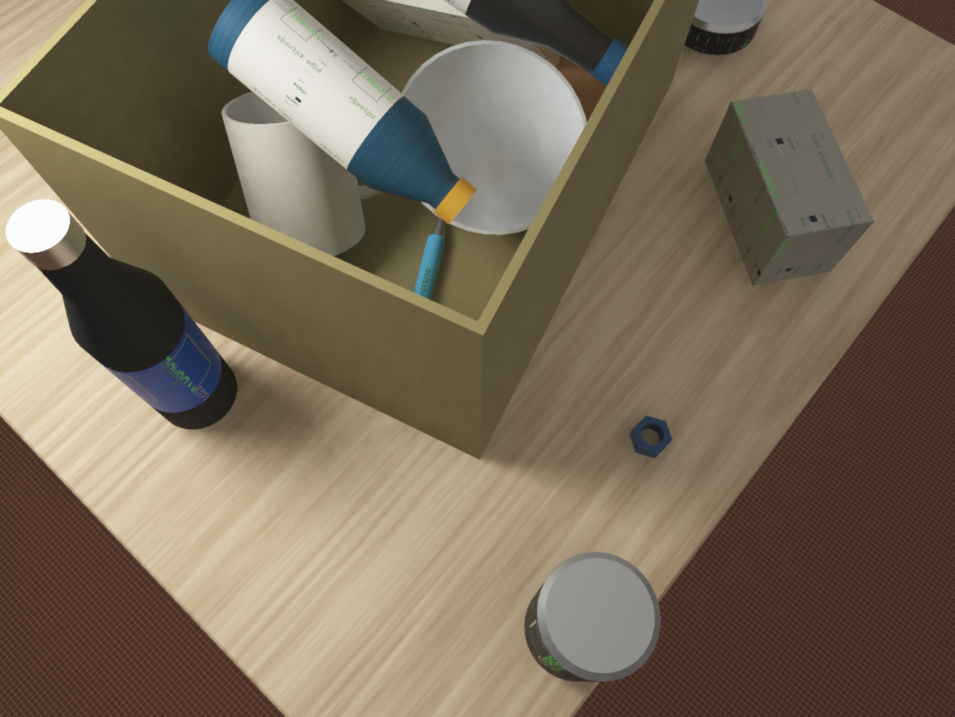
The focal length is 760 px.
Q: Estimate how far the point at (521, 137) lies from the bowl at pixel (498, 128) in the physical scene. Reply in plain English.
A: Straight-line distance, the bowl at pixel (498, 128) to the point at (521, 137): 0.020 m.
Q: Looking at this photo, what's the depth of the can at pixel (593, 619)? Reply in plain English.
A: The can at pixel (593, 619) sits 0.402 m from the camera.
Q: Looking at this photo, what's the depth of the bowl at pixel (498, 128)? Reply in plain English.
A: Along the camera's viewing axis, the bowl at pixel (498, 128) is 0.612 m out.
